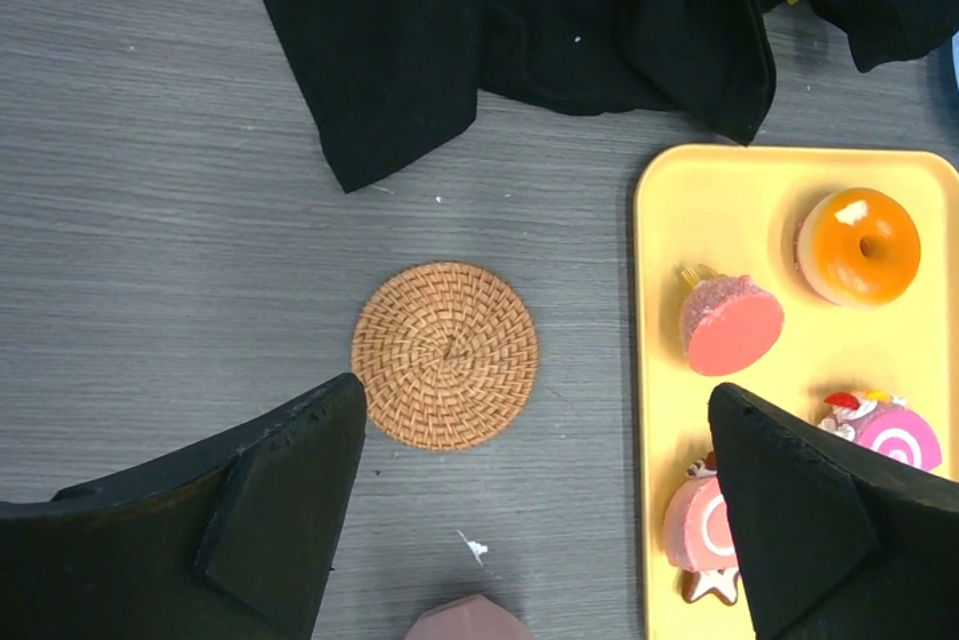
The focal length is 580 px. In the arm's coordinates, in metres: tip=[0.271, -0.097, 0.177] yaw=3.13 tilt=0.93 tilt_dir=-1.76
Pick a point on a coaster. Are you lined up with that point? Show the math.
Coaster: pixel (442, 346)
Going straight down, the gripper lands at: (471, 369)
Offset right in the picture: about -0.014 m
Offset up in the picture: about 0.013 m
Picture right, in the arm's axes = (cos(yaw), sin(yaw)) = (cos(3.13), sin(3.13)) = (-1.000, 0.012)
Picture up, in the arm's axes = (-sin(yaw), cos(yaw)) = (-0.012, -1.000)
Move = offset right * picture right + offset up * picture up = -0.014 * (-1.000, 0.012) + 0.013 * (-0.012, -1.000) = (0.014, -0.013) m
Goal = tip + move = (0.271, -0.097) + (0.014, -0.013) = (0.285, -0.110) m
Length of the move = sqrt(0.014^2 + (-0.013)^2) = 0.019 m
Lined up (within 0.02 m)? 0.019 < 0.02, so yes
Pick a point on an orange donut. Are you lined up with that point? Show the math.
Orange donut: pixel (859, 239)
Going straight down, the gripper lands at: (471, 369)
Offset right in the picture: about 0.211 m
Offset up in the picture: about 0.070 m
Picture right, in the arm's axes = (cos(yaw), sin(yaw)) = (cos(3.13), sin(3.13)) = (-1.000, 0.012)
Picture up, in the arm's axes = (-sin(yaw), cos(yaw)) = (-0.012, -1.000)
Move = offset right * picture right + offset up * picture up = 0.211 * (-1.000, 0.012) + 0.070 * (-0.012, -1.000) = (-0.212, -0.067) m
Goal = tip + move = (0.271, -0.097) + (-0.212, -0.067) = (0.059, -0.164) m
Length of the move = sqrt((-0.212)^2 + (-0.067)^2) = 0.222 m
Lined up (within 0.02 m)? 0.222 >= 0.02, so no
